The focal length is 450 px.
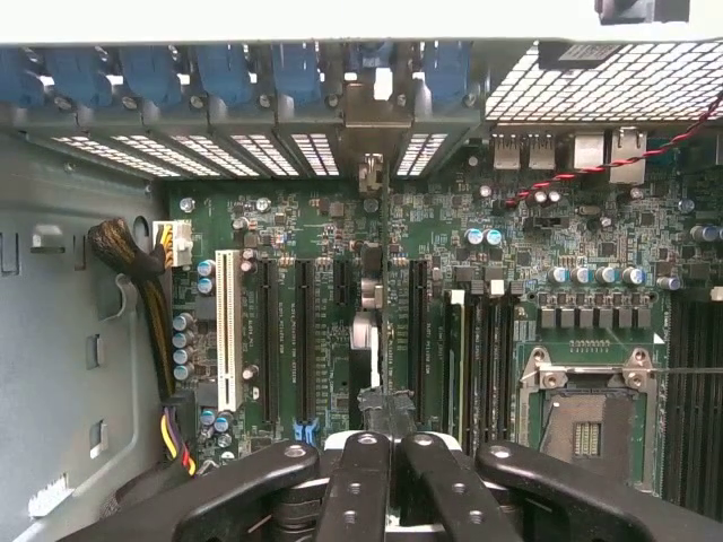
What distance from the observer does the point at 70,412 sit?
175 mm

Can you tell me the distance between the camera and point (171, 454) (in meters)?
0.211

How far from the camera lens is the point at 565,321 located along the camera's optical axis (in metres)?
0.237

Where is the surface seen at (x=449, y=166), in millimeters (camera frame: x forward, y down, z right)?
(239, -59, 48)

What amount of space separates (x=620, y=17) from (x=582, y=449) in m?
0.227

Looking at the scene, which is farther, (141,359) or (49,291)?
(141,359)

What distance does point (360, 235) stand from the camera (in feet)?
0.796

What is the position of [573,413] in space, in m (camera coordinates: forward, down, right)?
(0.244, 0.076, 0.118)

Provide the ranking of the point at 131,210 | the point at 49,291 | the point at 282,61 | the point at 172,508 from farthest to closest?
the point at 131,210 > the point at 49,291 > the point at 282,61 > the point at 172,508

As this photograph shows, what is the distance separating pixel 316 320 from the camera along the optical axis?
0.804 ft

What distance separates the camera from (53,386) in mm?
165

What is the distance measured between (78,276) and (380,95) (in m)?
0.140

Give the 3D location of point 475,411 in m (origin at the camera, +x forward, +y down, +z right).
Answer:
(0.243, 0.074, 0.063)

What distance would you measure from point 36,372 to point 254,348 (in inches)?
4.17

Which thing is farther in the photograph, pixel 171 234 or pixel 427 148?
pixel 171 234

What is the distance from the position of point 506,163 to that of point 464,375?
0.114 m

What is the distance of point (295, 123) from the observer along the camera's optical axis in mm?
135

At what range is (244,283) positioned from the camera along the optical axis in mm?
244

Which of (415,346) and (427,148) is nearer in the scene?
(427,148)

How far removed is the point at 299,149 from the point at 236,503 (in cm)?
12.4

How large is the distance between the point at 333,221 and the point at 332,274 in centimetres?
2.9

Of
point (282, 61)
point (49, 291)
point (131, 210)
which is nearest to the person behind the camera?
point (282, 61)

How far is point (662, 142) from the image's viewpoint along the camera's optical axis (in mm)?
228
